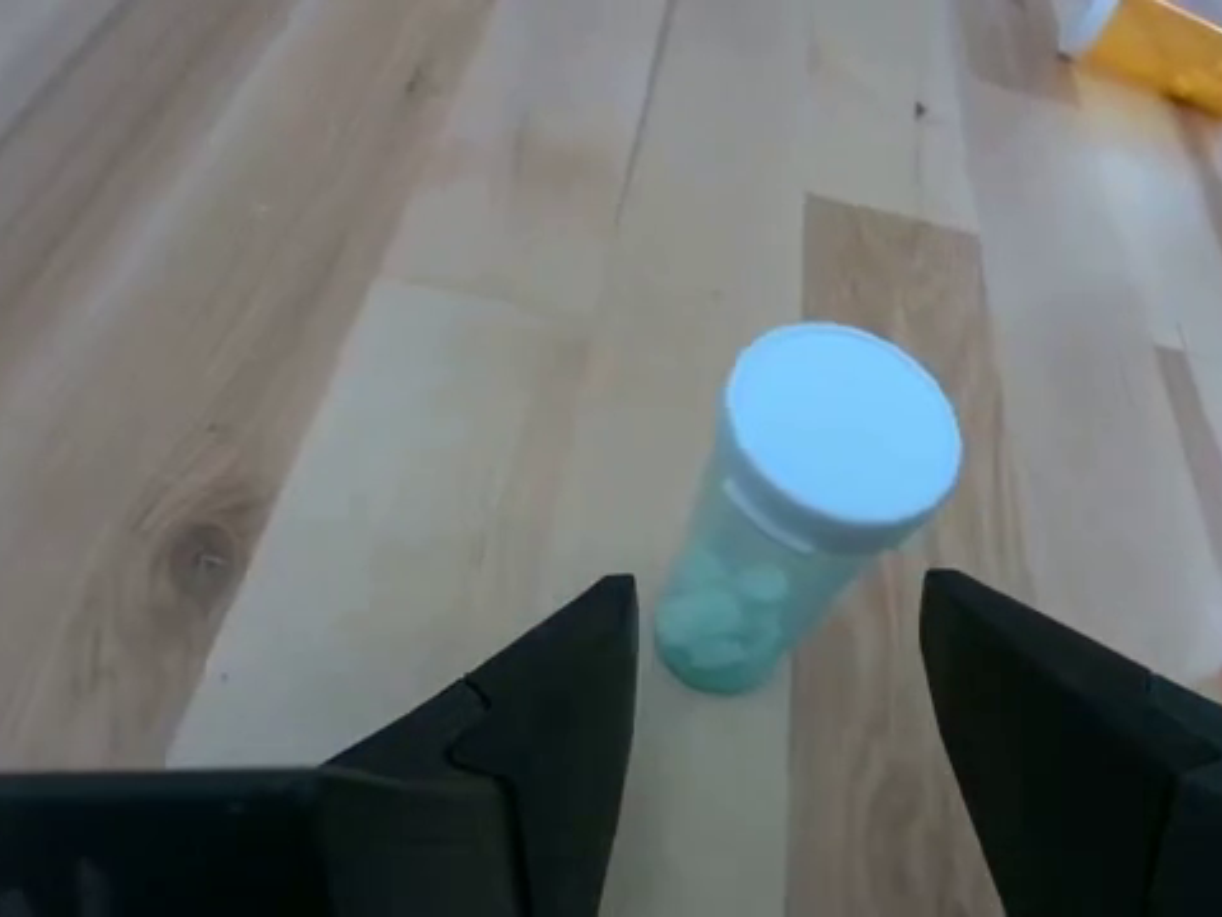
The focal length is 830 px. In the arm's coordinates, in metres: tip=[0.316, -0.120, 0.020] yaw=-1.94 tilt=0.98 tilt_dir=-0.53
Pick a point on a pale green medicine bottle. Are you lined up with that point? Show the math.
Pale green medicine bottle: at (810, 497)
Where the gripper would land if it went straight down: (779, 610)
Offset right in the image ≈ -0.007 m, ignoring height (the point only appears right of the landing spot because of the viewpoint)
Offset up in the image ≈ -0.004 m
Image right, in the arm's axes = (cos(yaw), sin(yaw)) = (cos(-1.94), sin(-1.94)) = (-0.361, -0.933)
Image up, in the arm's axes = (-sin(yaw), cos(yaw)) = (0.933, -0.361)
Move = offset right × image right + offset up × image up = -0.007 × (-0.361, -0.933) + (-0.004) × (0.933, -0.361) = (-0.001, 0.008) m
Goal = tip + move = (0.316, -0.120) + (-0.001, 0.008) = (0.315, -0.112) m
Distance to move = √((-0.001)² + 0.008²) = 0.008 m
Lined up (within 0.02 m)? 0.008 < 0.02, so yes
